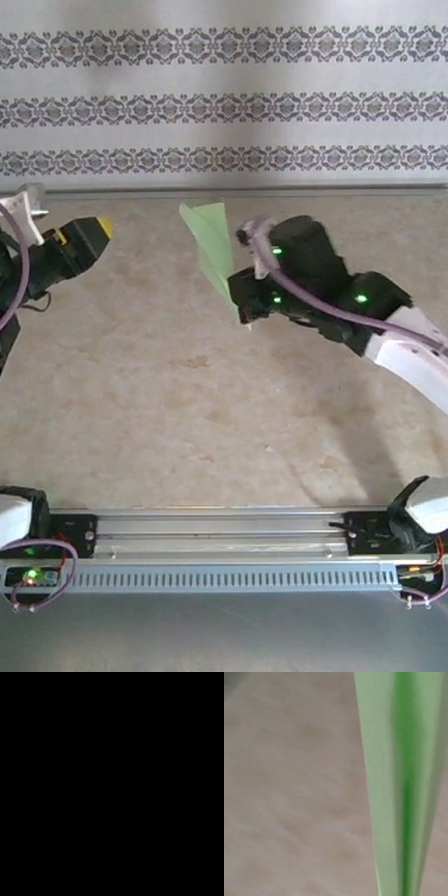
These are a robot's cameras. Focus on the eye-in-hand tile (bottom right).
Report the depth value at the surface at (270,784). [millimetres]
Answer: 533 mm
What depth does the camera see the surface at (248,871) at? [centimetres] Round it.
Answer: 47 cm
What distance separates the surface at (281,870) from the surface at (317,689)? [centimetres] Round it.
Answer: 28 cm
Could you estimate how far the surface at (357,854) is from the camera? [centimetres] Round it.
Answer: 42 cm
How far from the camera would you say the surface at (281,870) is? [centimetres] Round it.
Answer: 45 cm
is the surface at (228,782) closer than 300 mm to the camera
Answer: No
